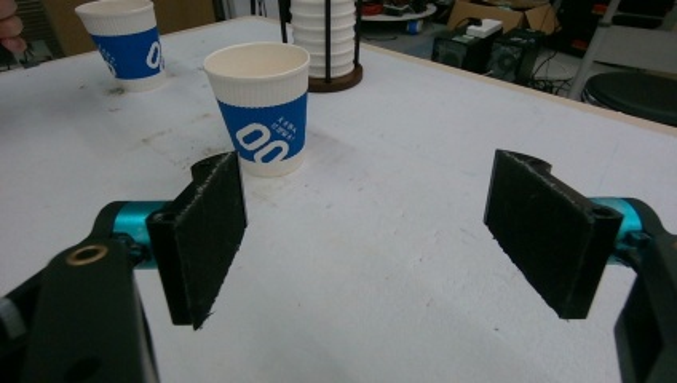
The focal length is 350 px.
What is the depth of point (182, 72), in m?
0.478
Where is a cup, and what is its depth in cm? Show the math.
Position in the image: (269, 63)
Opposite edges: (257, 43), (257, 174)
Apparent span = 174 − 43 = 131 px
Actual span ≈ 10.8 cm
Depth = focal length × actual span / apparent span = 350 × 10.8 / 131 = 28.9 cm
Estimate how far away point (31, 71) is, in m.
0.486
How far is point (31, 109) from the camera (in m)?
0.395
